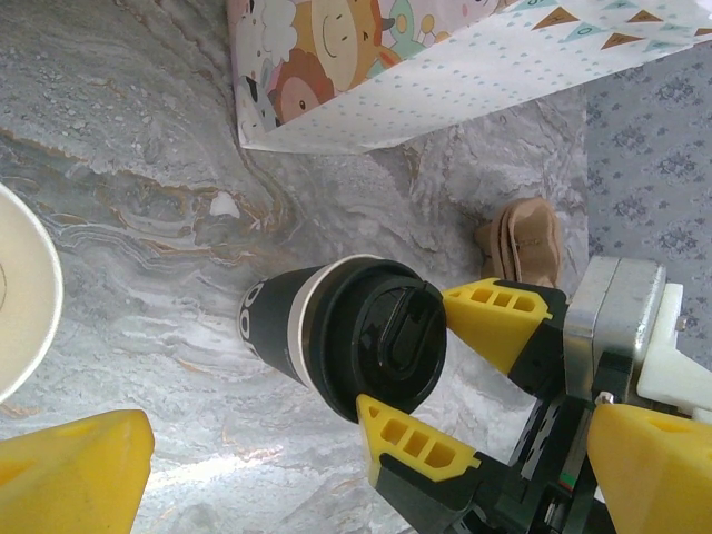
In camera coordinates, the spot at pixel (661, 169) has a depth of 676 mm.
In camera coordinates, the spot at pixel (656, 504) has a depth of 73 mm.
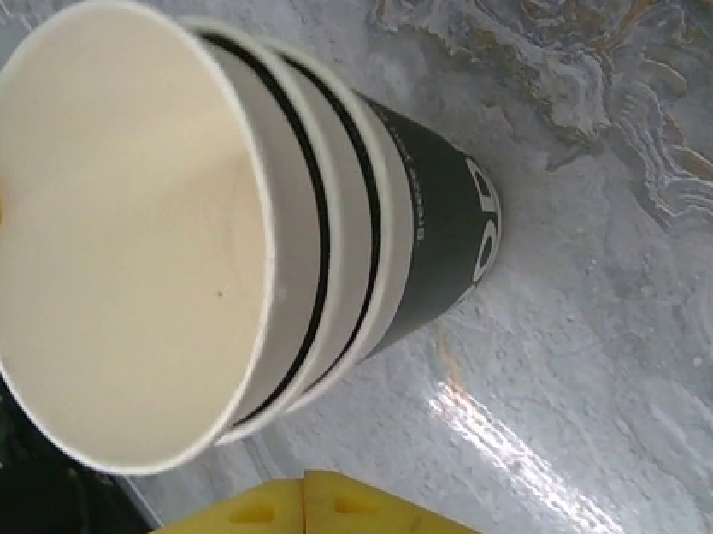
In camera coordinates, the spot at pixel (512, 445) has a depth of 238 mm.
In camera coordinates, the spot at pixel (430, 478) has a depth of 256 mm.
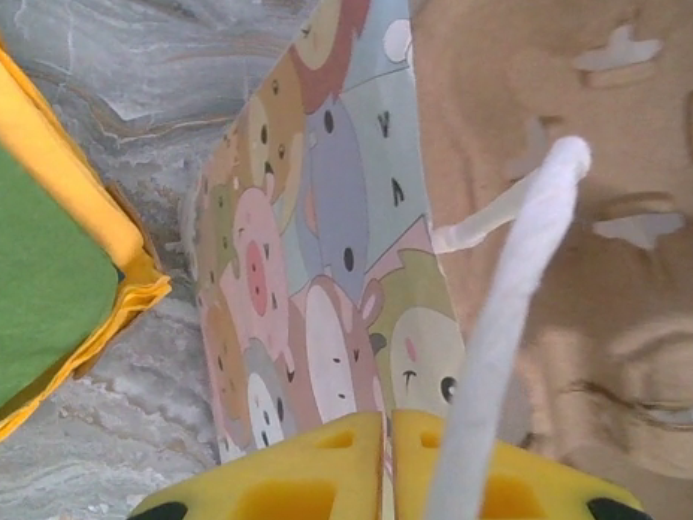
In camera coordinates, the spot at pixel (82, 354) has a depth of 278 mm.
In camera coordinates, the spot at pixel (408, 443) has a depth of 78 mm.
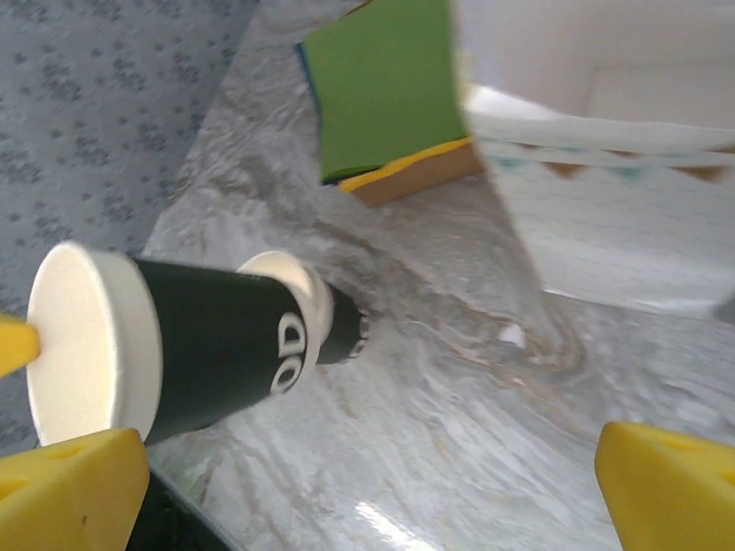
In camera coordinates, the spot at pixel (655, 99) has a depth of 375 mm.
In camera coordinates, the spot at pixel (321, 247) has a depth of 501 mm.
